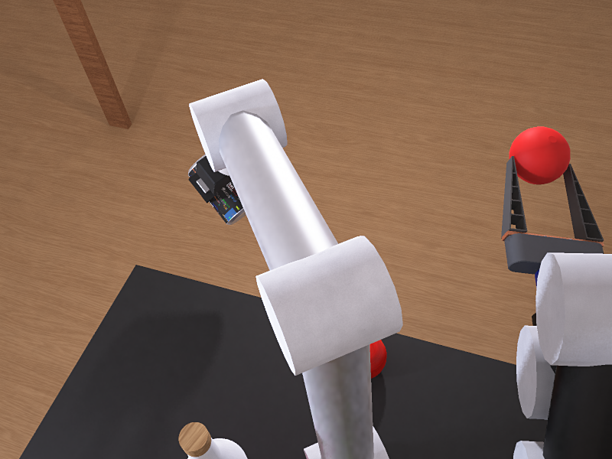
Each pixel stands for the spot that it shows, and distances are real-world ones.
Estimate the distance that separates the spot at pixel (584,273) and the spot at pixel (54,274).
~2.13 meters
depth of the spot at pixel (399,124)
~2.64 meters
Please compare the spot at pixel (96,230) and the spot at pixel (277,131) and say which is nearer to the camera.
The spot at pixel (277,131)
